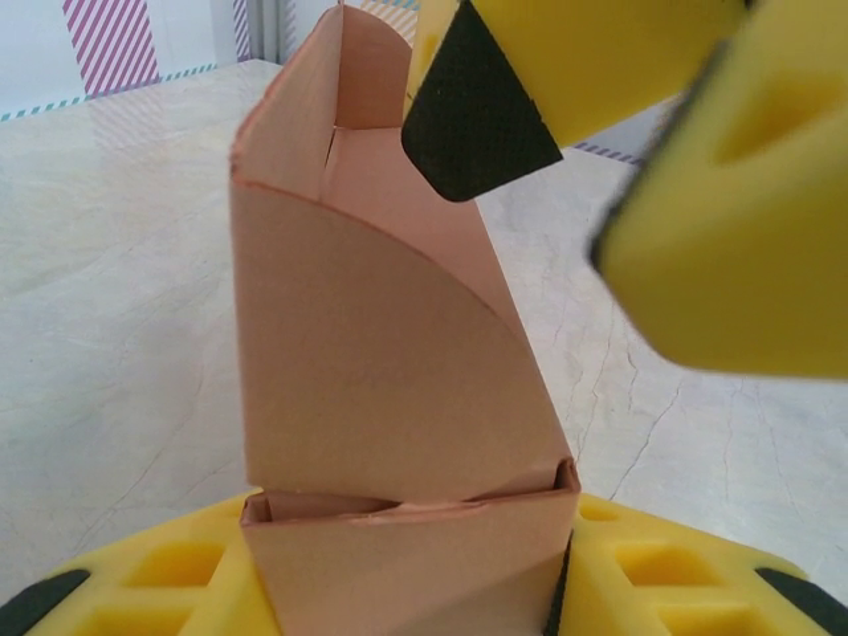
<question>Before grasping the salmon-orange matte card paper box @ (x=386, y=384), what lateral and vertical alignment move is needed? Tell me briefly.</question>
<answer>Shift 0.1 in left and 1.8 in up.</answer>
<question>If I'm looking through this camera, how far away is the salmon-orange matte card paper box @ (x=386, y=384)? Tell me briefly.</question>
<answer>Close to 1.9 in.</answer>
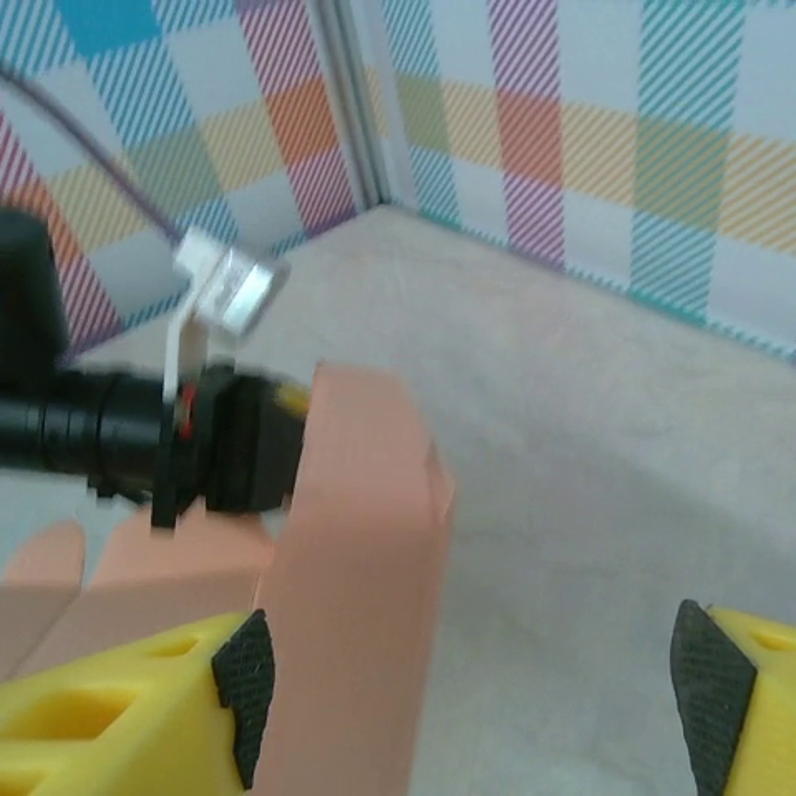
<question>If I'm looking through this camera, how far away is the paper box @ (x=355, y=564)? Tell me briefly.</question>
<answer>Close to 5.8 in.</answer>
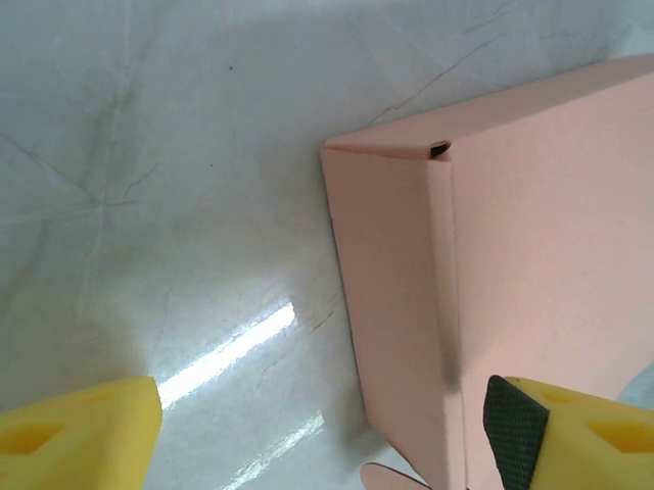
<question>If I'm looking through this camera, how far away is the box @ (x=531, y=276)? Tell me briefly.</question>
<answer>Close to 4.1 in.</answer>
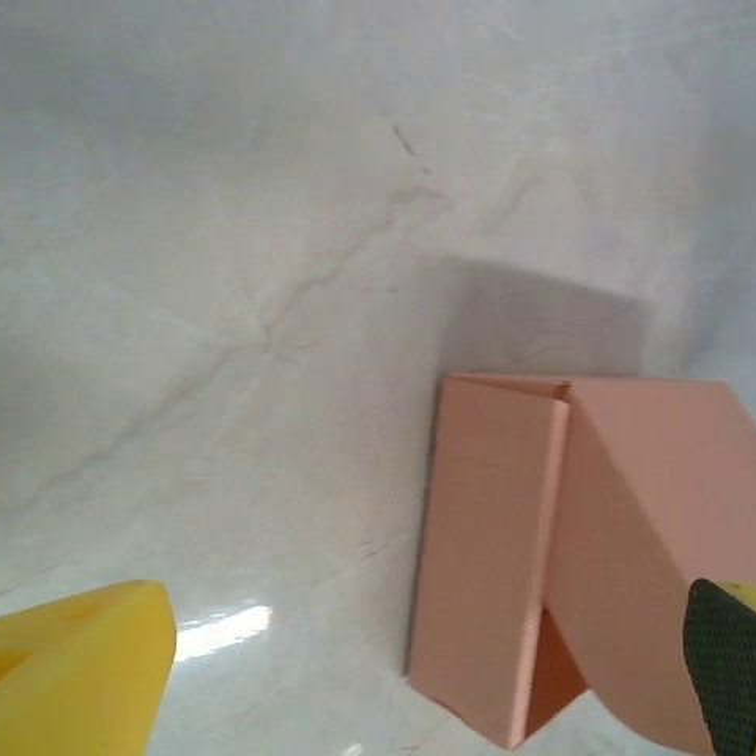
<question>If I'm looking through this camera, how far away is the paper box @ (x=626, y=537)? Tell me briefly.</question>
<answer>Close to 6.1 in.</answer>
